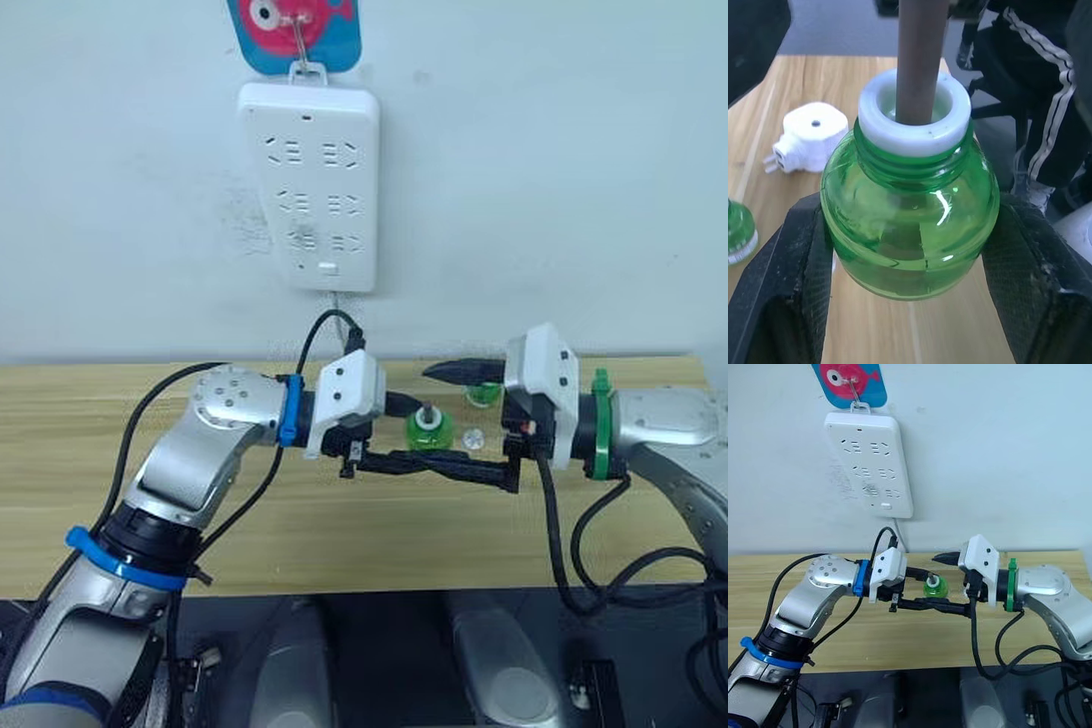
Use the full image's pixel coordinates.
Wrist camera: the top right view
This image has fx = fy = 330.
For the mosquito repellent heater at (809, 139) and the held green bottle at (910, 218), which is farther from the camera? The mosquito repellent heater
Judging by the image, how wide do you think the held green bottle at (910, 218) is? 39 millimeters
how far between the mosquito repellent heater at (809, 139) and the held green bottle at (910, 218) 236 millimeters
